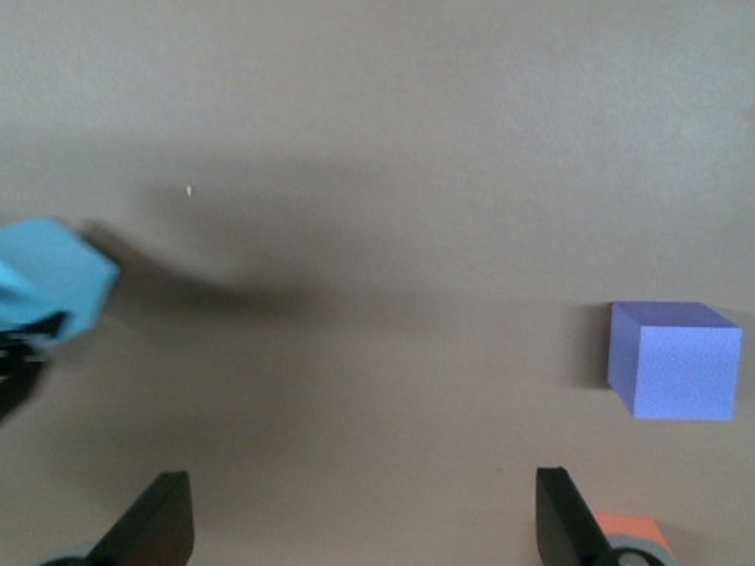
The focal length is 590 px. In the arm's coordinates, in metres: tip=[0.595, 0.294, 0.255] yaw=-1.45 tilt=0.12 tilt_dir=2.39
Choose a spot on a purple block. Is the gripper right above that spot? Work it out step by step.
Purple block: pixel (675, 357)
Going straight down, the gripper lands at: (417, 282)
Error right in the image ≈ 0.158 m
Error up in the image ≈ -0.033 m
Image right, in the arm's axes = (cos(yaw), sin(yaw)) = (cos(-1.45), sin(-1.45)) = (0.121, -0.993)
Image up, in the arm's axes = (-sin(yaw), cos(yaw)) = (0.993, 0.121)
Move = error right * image right + error up * image up = 0.158 * (0.121, -0.993) + (-0.033) * (0.993, 0.121) = (-0.014, -0.161) m
Goal = tip + move = (0.595, 0.294) + (-0.014, -0.161) = (0.581, 0.133) m
Distance to move = sqrt((-0.014)^2 + (-0.161)^2) = 0.162 m
Lined up (within 0.02 m)? 0.162 >= 0.02, so no
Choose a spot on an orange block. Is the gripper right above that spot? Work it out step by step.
Orange block: pixel (630, 525)
Going straight down, the gripper lands at: (417, 282)
Error right in the image ≈ 0.157 m
Error up in the image ≈ -0.184 m
Image right, in the arm's axes = (cos(yaw), sin(yaw)) = (cos(-1.45), sin(-1.45)) = (0.121, -0.993)
Image up, in the arm's axes = (-sin(yaw), cos(yaw)) = (0.993, 0.121)
Move = error right * image right + error up * image up = 0.157 * (0.121, -0.993) + (-0.184) * (0.993, 0.121) = (-0.164, -0.178) m
Goal = tip + move = (0.595, 0.294) + (-0.164, -0.178) = (0.431, 0.116) m
Distance to move = sqrt((-0.164)^2 + (-0.178)^2) = 0.242 m
Lined up (within 0.02 m)? 0.242 >= 0.02, so no
